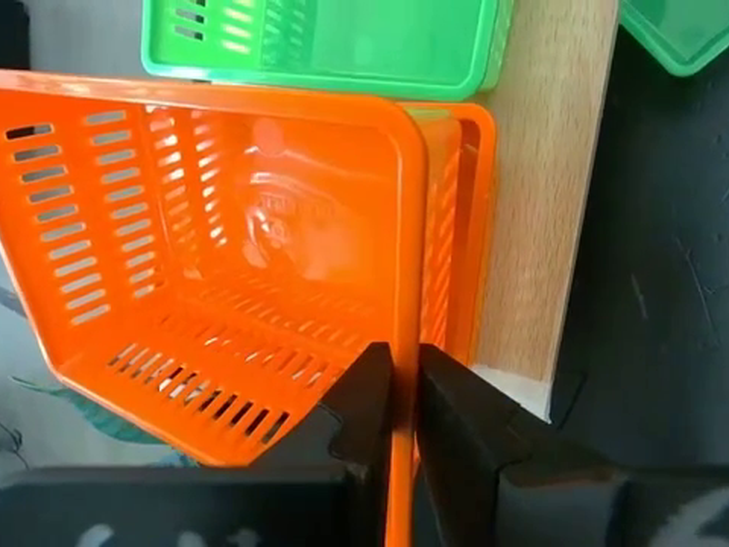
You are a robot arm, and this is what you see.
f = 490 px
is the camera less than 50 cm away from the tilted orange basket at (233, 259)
yes

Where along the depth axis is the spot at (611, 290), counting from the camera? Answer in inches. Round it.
13 in

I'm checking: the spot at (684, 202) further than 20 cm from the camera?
yes

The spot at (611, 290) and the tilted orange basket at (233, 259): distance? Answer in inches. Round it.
10 in

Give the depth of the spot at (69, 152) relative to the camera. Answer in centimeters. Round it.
19 cm

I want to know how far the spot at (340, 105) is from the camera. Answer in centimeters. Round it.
9 cm

